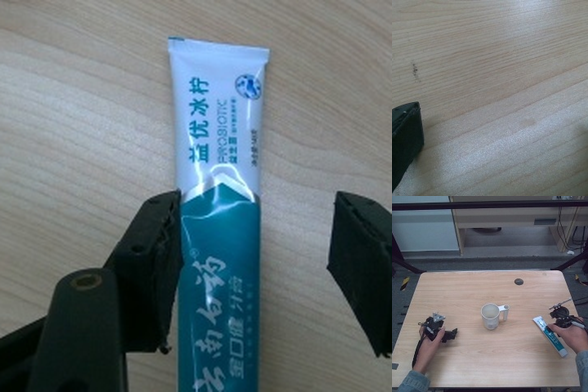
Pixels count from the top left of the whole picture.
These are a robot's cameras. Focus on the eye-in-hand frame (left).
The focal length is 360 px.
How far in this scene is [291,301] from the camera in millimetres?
153

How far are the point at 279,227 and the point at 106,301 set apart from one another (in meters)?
0.109

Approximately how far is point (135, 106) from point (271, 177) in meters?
0.071

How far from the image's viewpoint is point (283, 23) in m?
0.169

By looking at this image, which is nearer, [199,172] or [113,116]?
[199,172]

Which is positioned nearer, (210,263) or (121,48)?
(210,263)

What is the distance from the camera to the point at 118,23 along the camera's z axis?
0.171m

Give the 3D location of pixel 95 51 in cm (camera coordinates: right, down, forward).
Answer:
(-4.6, -6.8, 17.0)

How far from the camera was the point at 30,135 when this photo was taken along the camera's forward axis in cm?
16.6

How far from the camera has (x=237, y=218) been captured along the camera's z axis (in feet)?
0.459

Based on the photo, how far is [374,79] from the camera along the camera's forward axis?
0.539 ft

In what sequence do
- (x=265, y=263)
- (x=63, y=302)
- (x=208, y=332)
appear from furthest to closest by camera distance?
(x=265, y=263)
(x=208, y=332)
(x=63, y=302)

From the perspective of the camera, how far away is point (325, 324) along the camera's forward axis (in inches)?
5.97

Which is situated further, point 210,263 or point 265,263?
point 265,263

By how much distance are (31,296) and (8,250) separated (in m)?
0.022

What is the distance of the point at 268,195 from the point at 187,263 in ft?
0.166

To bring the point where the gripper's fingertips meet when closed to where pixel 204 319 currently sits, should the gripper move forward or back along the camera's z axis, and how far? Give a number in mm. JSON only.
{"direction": "forward", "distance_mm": 19}

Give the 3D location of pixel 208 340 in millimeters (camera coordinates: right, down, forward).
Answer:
(5, 53, 129)

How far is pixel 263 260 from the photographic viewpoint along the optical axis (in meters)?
0.156

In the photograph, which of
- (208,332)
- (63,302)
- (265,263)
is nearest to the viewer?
(63,302)

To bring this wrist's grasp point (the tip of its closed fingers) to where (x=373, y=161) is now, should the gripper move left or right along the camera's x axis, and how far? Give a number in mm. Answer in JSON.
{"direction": "right", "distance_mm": 65}

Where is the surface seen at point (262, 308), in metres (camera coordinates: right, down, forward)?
(0.029, 0.049, 0.154)

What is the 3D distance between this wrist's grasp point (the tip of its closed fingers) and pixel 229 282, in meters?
0.035

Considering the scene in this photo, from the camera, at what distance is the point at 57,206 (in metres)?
0.162

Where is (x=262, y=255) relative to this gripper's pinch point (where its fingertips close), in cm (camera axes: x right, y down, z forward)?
(1.1, 2.0, 4.5)

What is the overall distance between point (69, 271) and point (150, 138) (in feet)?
0.225

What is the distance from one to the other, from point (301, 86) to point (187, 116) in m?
0.059
